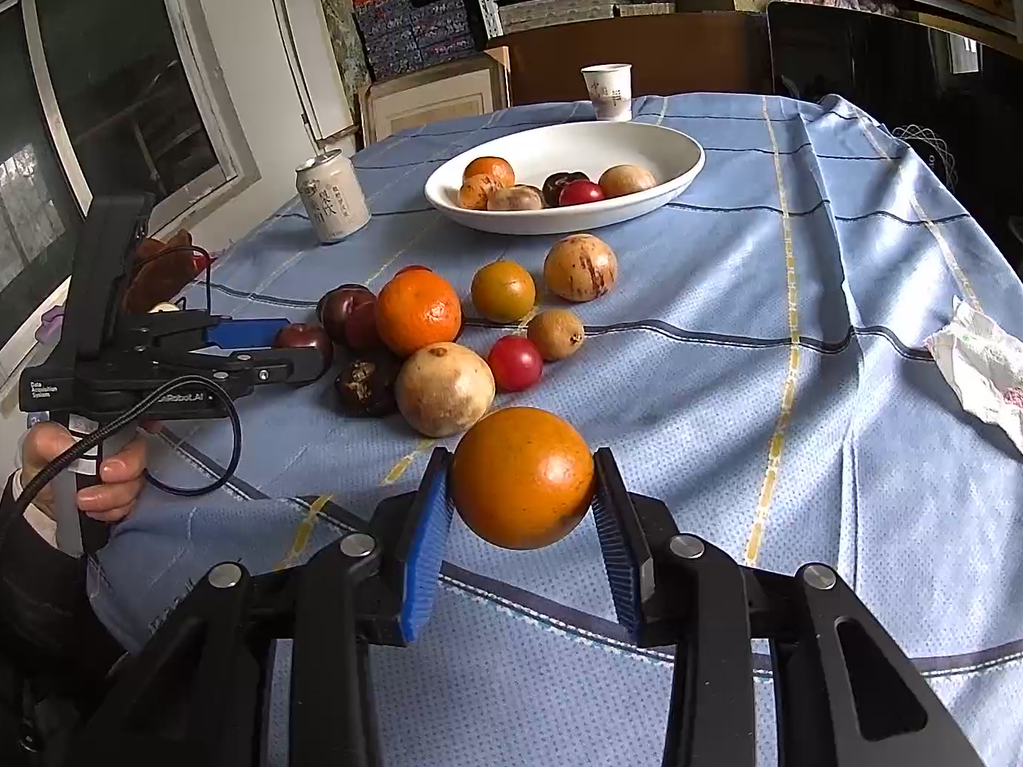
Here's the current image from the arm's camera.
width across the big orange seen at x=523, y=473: 3.5 cm
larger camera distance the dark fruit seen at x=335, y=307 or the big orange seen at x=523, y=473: the dark fruit
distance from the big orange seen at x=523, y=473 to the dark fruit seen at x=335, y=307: 21.0 cm
